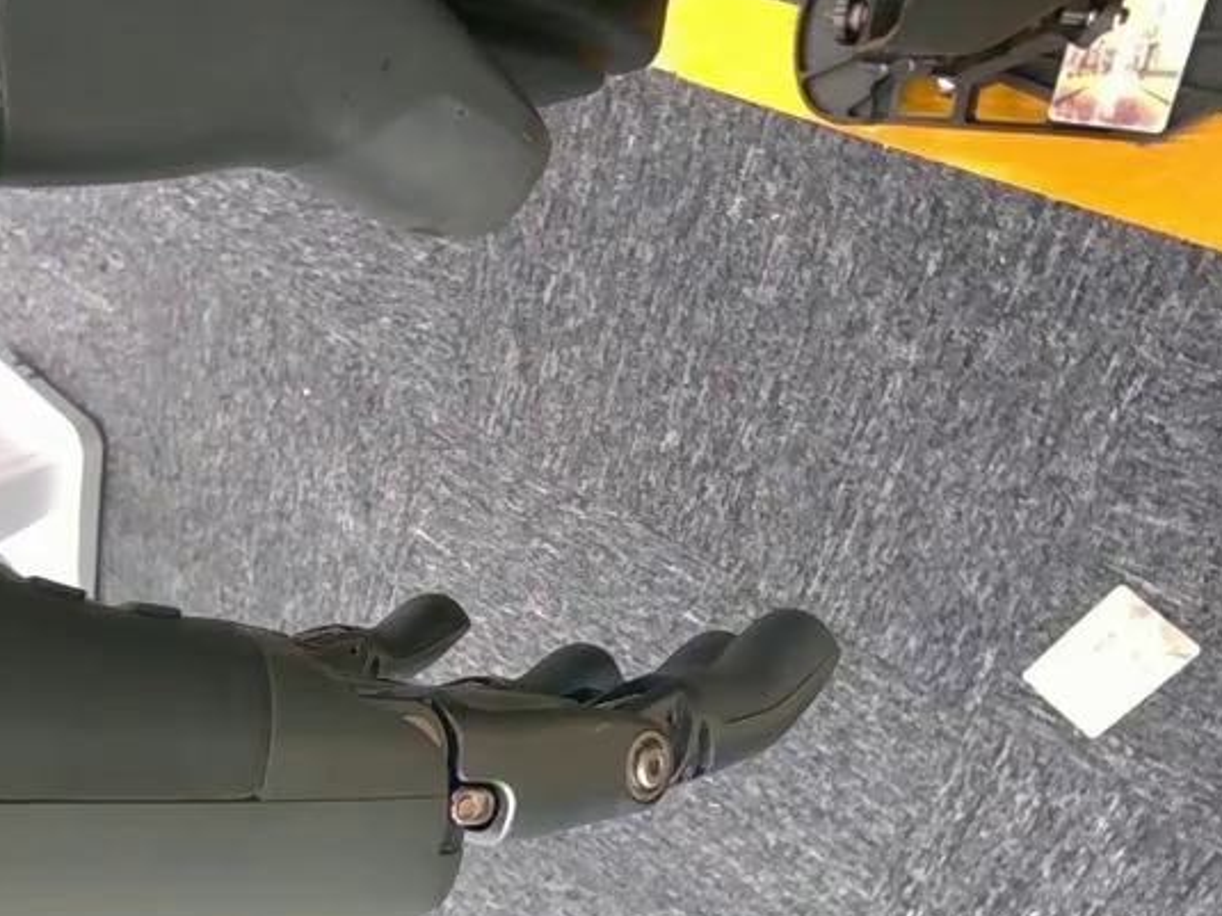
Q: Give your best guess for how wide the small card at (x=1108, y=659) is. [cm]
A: 5.2 centimetres.
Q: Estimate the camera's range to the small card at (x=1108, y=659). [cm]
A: 56.2 centimetres.
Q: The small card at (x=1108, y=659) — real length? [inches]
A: 3.1 inches.
